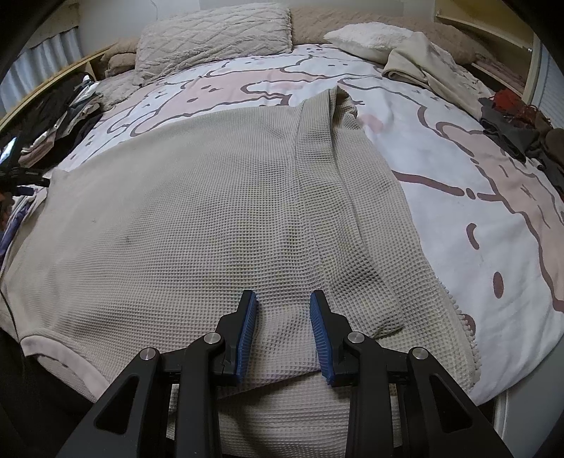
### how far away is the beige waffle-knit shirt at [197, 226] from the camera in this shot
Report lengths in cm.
roughly 13.7 centimetres

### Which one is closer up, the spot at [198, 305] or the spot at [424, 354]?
the spot at [424, 354]

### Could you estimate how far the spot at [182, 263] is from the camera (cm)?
roughly 12.4 centimetres

